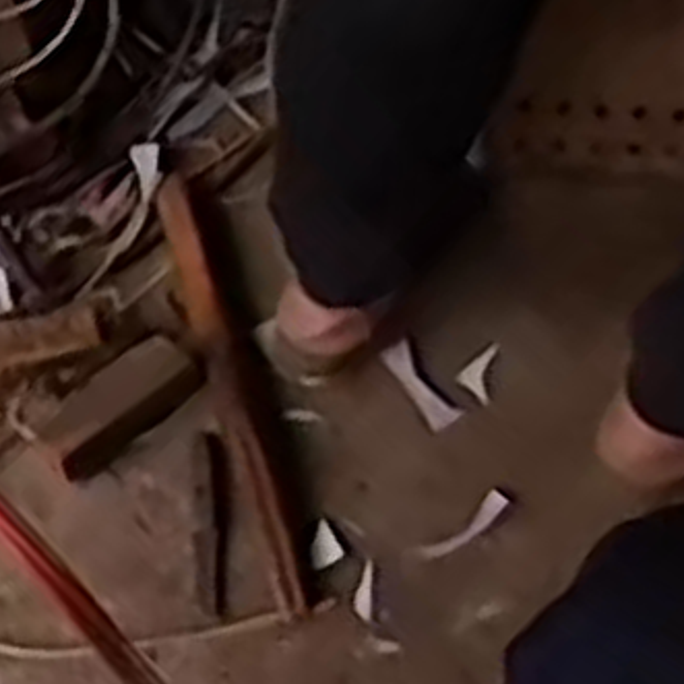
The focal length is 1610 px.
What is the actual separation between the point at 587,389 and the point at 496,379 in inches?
2.61

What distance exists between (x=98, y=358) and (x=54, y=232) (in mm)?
149

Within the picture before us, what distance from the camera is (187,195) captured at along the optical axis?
4.201 feet

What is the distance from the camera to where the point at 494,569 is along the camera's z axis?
108.7 centimetres

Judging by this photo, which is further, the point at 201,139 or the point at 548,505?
the point at 201,139

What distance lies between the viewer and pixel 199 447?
116.4cm

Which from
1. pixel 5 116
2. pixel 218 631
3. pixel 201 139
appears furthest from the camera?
pixel 201 139

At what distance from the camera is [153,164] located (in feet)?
4.325

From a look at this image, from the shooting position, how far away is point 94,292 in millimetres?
1277

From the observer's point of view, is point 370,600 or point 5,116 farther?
point 5,116

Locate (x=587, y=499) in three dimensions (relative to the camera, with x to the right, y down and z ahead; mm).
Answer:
(167, 107, 1107)

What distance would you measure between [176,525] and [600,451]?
29.7 cm

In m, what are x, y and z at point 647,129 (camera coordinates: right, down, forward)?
(0.225, -0.157, 1.215)

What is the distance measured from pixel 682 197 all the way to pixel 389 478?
290 millimetres

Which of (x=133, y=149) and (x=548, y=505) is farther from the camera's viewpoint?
(x=133, y=149)

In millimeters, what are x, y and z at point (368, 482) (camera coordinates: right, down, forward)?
(19, 102, 1167)

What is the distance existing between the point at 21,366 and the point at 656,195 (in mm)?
479

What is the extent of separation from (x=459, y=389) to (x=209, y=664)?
279mm

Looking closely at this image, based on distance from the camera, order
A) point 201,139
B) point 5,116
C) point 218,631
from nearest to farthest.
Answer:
1. point 218,631
2. point 5,116
3. point 201,139

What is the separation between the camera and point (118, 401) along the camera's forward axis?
114.5 centimetres

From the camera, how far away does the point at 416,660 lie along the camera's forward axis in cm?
106.4

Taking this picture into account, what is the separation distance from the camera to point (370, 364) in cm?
119.3

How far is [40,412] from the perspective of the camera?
116.0 cm
